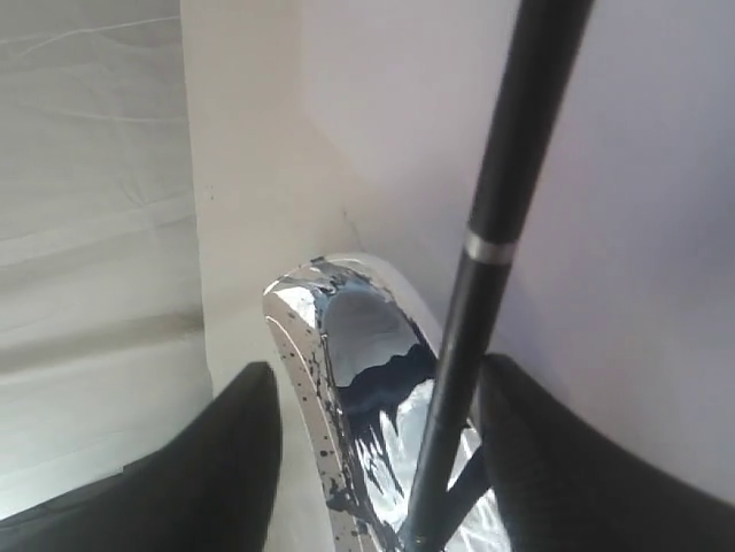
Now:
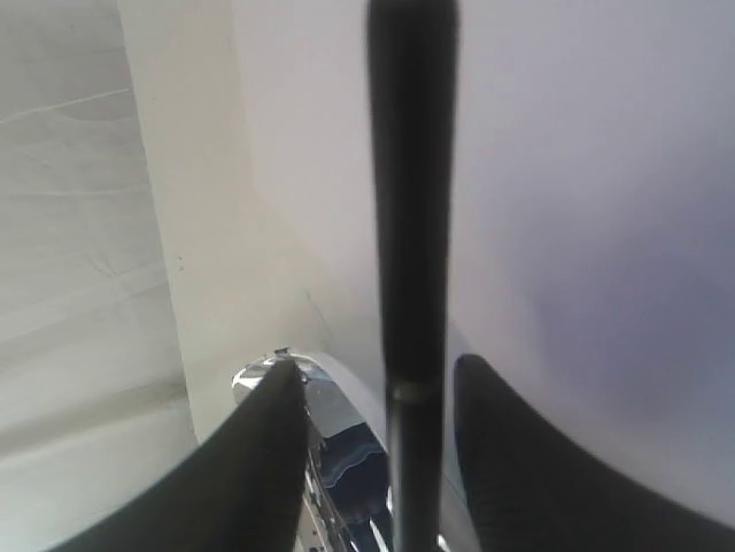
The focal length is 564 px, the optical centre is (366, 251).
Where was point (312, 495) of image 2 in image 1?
[328, 402]
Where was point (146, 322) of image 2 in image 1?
[168, 254]
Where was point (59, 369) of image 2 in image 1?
[83, 290]
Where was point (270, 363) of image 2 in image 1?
[304, 275]
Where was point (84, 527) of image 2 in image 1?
[92, 446]
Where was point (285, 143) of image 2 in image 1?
[340, 63]
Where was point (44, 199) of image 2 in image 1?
[83, 120]
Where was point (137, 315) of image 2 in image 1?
[160, 246]
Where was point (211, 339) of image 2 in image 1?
[237, 267]
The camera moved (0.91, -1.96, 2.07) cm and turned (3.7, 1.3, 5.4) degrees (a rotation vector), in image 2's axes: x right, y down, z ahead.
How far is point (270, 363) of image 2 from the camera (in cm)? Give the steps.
In image 1: (304, 275)
Lens distortion: small
Corrected for the turn = (304, 275) rotated by (-3.7, -1.3, -5.4) degrees = (295, 318)
Shift in y = 318 − 363 = -45 px
Pixels from centre = 318 − 251 = 67 px
Depth = (focal length × move down − pixels from centre × move ahead) ÷ shift = (564 × (-1.96) − 67 × 2.07) ÷ (-45) = (-1105.44 − 138.69) ÷ (-45) = -1244.13 ÷ (-45) = 27.6 cm
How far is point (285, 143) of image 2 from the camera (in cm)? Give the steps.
In image 1: (340, 63)
Lens distortion: small
Corrected for the turn = (340, 63) rotated by (-3.7, -1.3, -5.4) degrees = (312, 106)
Shift in y = 106 − 143 = -37 px
Pixels from centre = 106 − 251 = -145 px
Depth = (focal length × move down − pixels from centre × move ahead) ÷ shift = (564 × (-1.96) − (-145) × 2.07) ÷ (-37) = (-1105.44 − (-300.15)) ÷ (-37) = -805.29 ÷ (-37) = 21.8 cm
